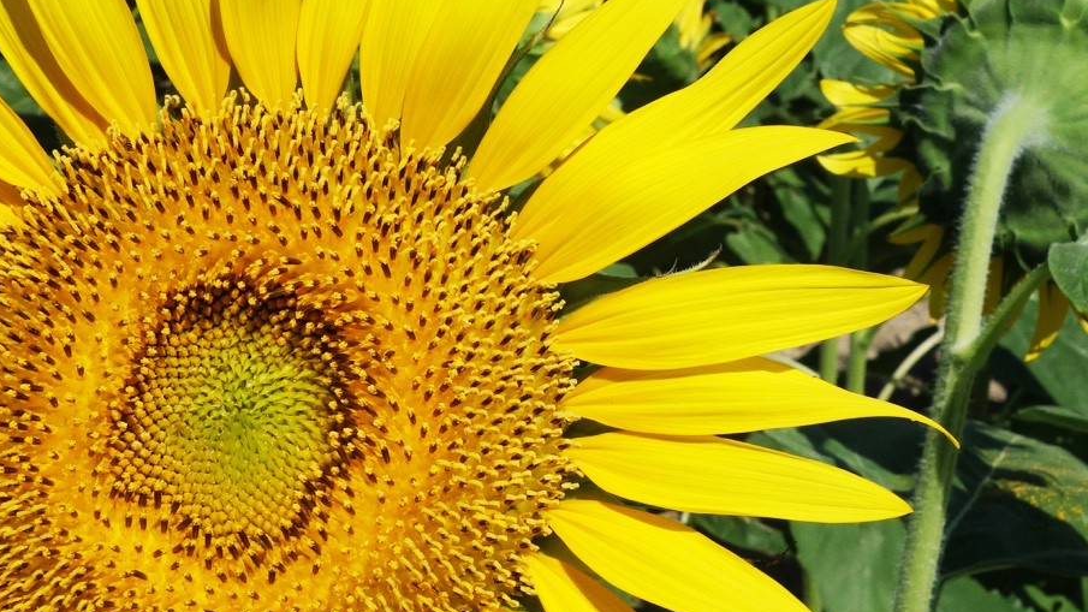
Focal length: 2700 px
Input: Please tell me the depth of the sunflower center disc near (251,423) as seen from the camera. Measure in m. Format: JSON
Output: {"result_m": 0.429}
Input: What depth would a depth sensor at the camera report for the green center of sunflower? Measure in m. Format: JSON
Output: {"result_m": 0.429}
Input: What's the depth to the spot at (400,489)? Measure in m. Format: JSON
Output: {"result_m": 0.419}
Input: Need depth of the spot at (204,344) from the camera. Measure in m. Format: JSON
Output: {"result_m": 0.429}
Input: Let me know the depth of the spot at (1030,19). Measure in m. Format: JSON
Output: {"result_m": 0.516}
